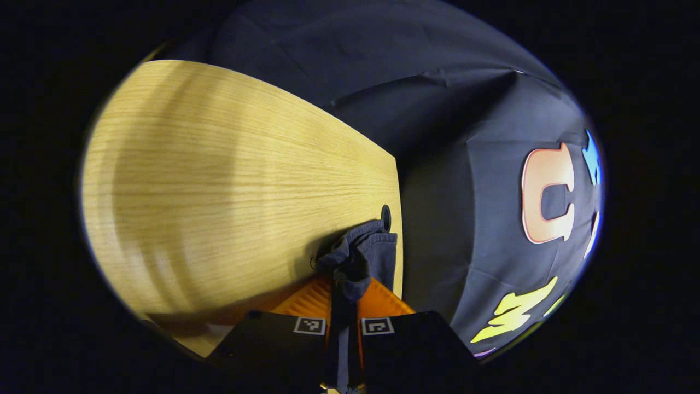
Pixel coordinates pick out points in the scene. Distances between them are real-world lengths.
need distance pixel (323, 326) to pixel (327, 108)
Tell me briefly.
Between pixel (323, 326) and pixel (327, 108), the distance is 54.7 cm.

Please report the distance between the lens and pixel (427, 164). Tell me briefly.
The depth at pixel (427, 164) is 38.1 cm.

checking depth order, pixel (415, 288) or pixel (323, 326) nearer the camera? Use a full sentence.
Measured from the camera, the closer of pixel (415, 288) and pixel (323, 326) is pixel (323, 326).

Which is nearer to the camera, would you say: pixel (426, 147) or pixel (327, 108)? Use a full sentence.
Weighing pixel (426, 147) against pixel (327, 108) for camera distance, the nearer is pixel (426, 147).

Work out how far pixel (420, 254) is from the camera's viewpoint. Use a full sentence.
From the viewpoint of this photo, pixel (420, 254) is 40.1 cm away.

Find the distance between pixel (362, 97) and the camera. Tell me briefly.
The camera sees pixel (362, 97) at a depth of 40.7 cm.

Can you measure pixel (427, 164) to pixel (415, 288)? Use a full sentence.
The actual distance between pixel (427, 164) and pixel (415, 288) is close to 38.2 cm.

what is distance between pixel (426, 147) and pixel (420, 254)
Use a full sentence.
Taking depth into account, pixel (426, 147) and pixel (420, 254) are 30.3 cm apart.

